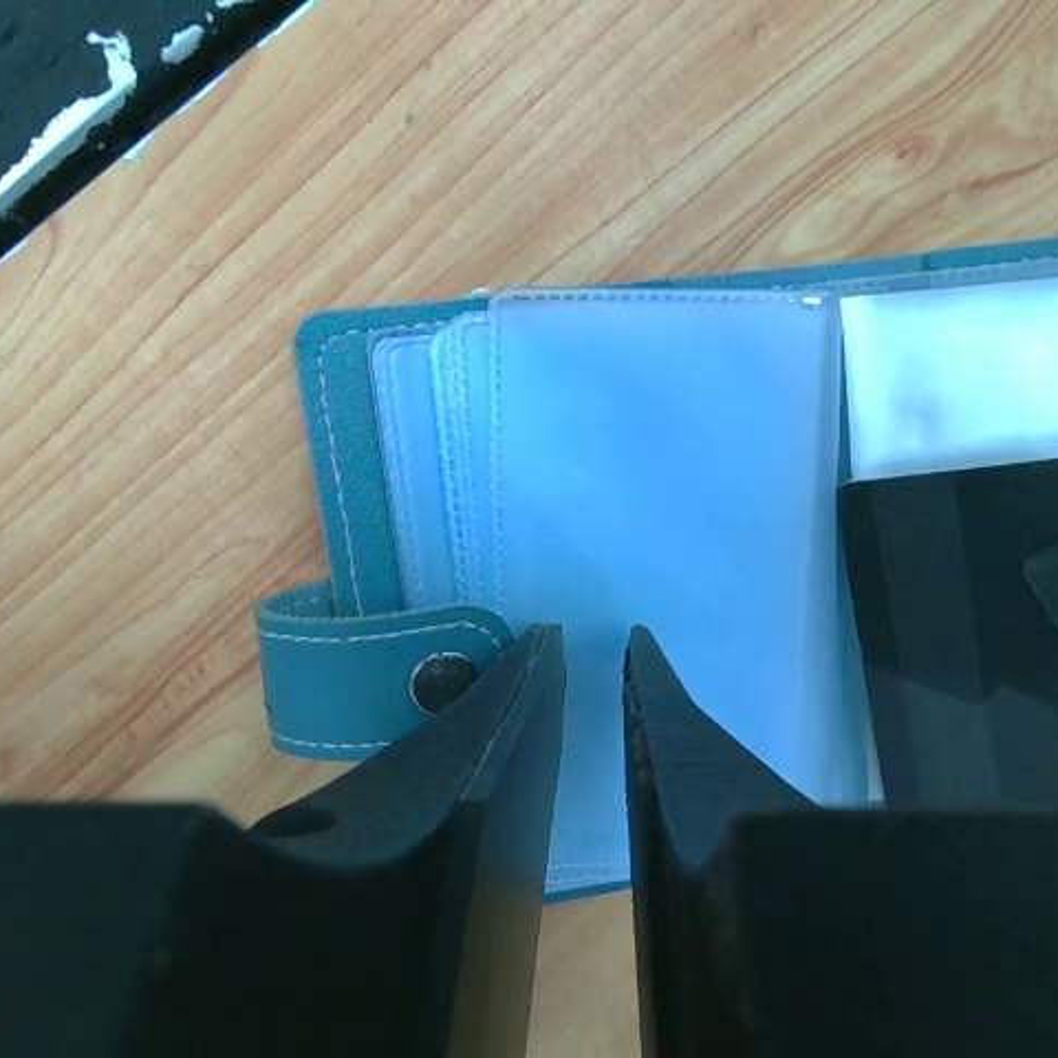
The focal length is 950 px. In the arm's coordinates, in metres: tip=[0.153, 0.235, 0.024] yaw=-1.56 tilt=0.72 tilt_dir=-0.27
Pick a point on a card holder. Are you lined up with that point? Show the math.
Card holder: at (380, 611)
Going straight down, the gripper lands at: (579, 641)
Gap right in the image: about -0.031 m
Gap up in the image: about 0.006 m
Image right, in the arm's axes = (cos(yaw), sin(yaw)) = (cos(-1.56), sin(-1.56)) = (0.011, -1.000)
Image up, in the arm's axes = (-sin(yaw), cos(yaw)) = (1.000, 0.011)
Move = gap right * image right + gap up * image up = -0.031 * (0.011, -1.000) + 0.006 * (1.000, 0.011) = (0.006, 0.031) m
Goal = tip + move = (0.153, 0.235) + (0.006, 0.031) = (0.159, 0.266) m
Distance to move = sqrt(0.006^2 + 0.031^2) = 0.032 m
Lined up (within 0.02 m)? 0.032 >= 0.02, so no
